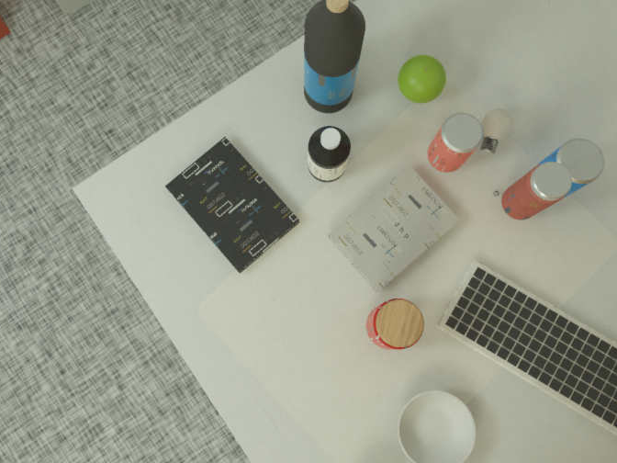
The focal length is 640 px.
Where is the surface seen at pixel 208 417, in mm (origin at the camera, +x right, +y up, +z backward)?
(-264, -493, -1698)

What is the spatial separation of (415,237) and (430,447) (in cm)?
34.1

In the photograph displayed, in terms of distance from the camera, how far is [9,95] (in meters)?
1.855

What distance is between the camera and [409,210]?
3.579ft

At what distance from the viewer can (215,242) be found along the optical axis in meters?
1.082

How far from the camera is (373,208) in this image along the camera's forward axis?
3.580 ft

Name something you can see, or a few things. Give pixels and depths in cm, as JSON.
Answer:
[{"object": "bulb", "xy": [495, 129], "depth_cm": 109.6}, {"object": "jar", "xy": [395, 324], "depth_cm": 94.4}, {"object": "can", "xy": [454, 142], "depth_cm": 101.0}]

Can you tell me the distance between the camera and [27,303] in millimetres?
1746

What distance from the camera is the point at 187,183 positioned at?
1.100 m

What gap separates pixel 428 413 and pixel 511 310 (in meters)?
0.217

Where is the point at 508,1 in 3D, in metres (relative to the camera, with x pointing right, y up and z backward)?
(0.364, 0.420, -1.187)

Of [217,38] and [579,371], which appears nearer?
[579,371]

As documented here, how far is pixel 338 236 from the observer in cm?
108.2

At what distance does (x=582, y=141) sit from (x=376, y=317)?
1.412 ft

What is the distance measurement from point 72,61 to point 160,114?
1.035 feet

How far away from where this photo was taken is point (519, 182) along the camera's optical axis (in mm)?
1031

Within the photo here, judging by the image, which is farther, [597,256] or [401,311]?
[597,256]
